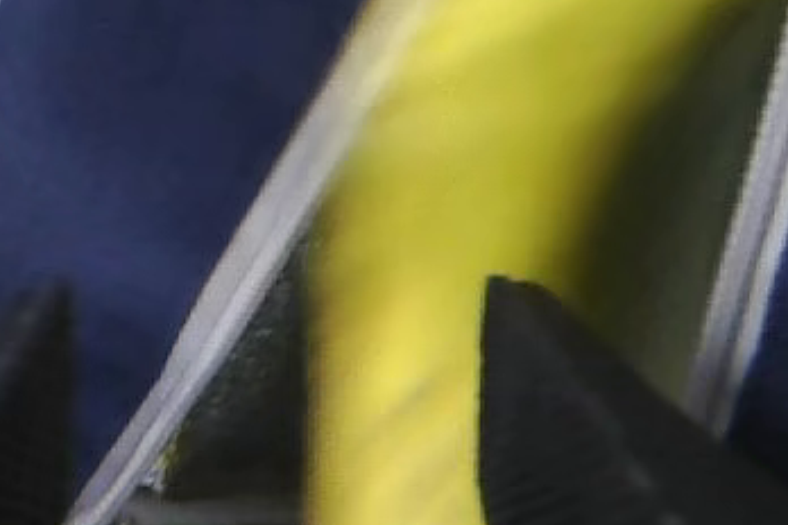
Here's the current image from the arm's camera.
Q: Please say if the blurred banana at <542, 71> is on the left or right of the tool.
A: right
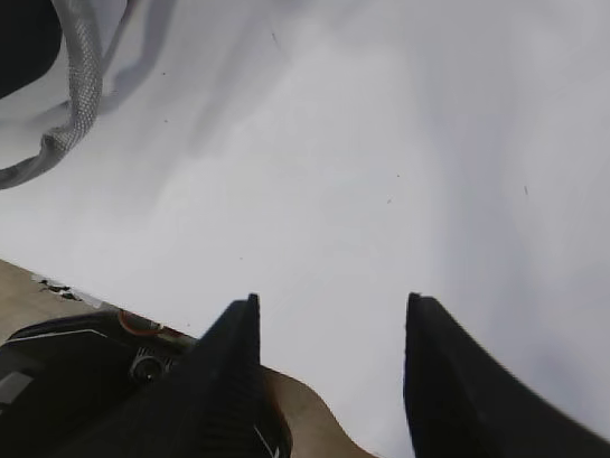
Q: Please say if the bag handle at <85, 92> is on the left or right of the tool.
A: left
